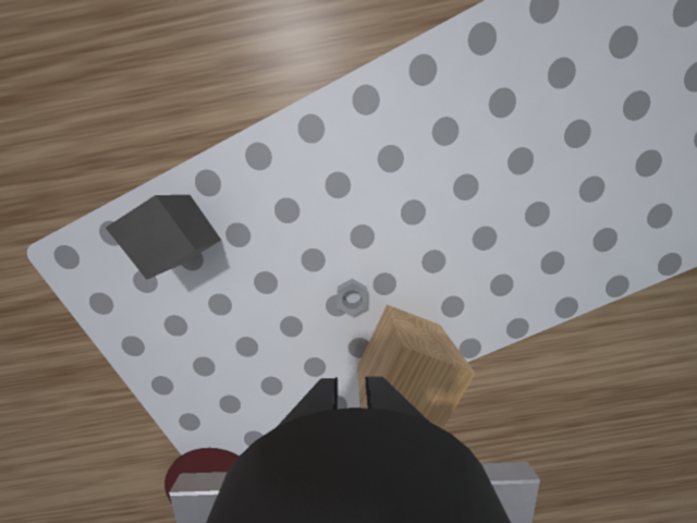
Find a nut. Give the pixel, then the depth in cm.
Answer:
[355, 305], 24.2 cm

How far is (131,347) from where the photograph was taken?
25.7 cm

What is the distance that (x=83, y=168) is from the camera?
221 millimetres

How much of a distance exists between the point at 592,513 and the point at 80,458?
55.8 cm

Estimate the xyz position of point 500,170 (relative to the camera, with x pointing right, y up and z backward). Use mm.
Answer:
(122, 73, -224)

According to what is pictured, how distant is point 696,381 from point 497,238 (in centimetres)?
26.0

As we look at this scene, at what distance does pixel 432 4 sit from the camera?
19.8 centimetres

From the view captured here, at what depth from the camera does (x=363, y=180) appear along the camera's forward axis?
0.737ft

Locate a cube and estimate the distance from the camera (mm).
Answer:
(163, 233), 190 mm

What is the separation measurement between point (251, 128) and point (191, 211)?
79mm

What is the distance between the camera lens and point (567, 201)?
231 mm

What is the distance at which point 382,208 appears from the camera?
9.06 inches

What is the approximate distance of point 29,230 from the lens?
9.12 inches

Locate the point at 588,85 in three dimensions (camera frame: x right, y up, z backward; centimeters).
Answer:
(18.1, 13.3, -21.1)

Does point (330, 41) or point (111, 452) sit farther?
point (111, 452)

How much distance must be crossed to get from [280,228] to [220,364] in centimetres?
14.3

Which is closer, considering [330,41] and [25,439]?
[330,41]

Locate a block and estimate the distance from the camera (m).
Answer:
[416, 364], 0.184 m

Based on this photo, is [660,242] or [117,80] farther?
[660,242]

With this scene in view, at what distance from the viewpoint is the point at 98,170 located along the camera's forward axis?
22.1 cm
